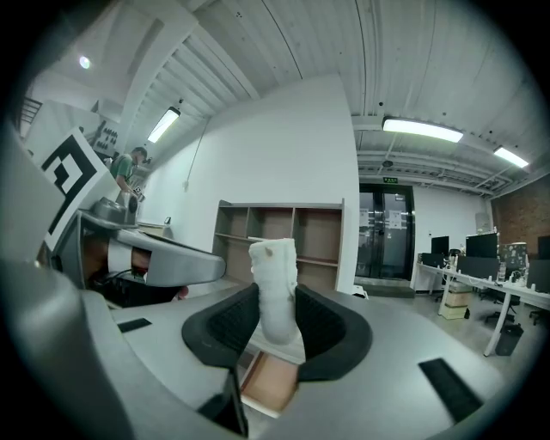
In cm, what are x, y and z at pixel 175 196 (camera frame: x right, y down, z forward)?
(-151.0, -36.9, 161.2)

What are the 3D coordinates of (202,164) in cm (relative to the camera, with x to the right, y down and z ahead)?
(-93.7, -70.5, 140.4)

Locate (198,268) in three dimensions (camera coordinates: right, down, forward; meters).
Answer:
(-0.068, 0.041, 0.097)

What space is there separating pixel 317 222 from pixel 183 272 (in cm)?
73.5

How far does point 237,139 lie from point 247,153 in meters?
0.30

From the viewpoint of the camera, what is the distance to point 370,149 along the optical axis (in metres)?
1.95

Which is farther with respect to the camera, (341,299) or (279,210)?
(279,210)

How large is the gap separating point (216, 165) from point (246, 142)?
40.9cm

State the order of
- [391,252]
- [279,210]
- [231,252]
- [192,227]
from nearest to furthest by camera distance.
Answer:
[279,210], [231,252], [192,227], [391,252]

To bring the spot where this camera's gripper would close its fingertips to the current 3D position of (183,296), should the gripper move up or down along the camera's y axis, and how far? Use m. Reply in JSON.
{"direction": "down", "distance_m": 0.037}

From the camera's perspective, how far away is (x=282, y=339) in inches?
3.75

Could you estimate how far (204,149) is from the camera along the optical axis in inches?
57.33

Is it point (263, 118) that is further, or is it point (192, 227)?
point (192, 227)

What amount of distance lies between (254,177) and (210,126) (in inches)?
56.08

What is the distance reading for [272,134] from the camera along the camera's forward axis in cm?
100.3

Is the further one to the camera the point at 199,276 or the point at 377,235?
the point at 377,235

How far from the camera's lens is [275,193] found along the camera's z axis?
899 mm

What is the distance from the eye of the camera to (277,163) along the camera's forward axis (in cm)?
93.3

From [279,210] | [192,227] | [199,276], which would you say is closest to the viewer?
[199,276]

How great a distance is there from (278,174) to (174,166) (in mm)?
2219

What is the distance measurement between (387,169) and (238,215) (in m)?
3.43

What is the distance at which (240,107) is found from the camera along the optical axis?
52.23 inches

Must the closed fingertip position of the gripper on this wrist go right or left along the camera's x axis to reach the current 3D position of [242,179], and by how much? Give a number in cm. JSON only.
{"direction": "left", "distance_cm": 29.2}

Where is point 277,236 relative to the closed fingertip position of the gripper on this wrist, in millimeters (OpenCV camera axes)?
(2, 50, 744)

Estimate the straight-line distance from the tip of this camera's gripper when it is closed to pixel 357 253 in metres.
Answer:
0.69

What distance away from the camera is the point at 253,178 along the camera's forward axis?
3.300ft

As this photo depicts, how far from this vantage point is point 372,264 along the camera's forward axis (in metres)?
2.75
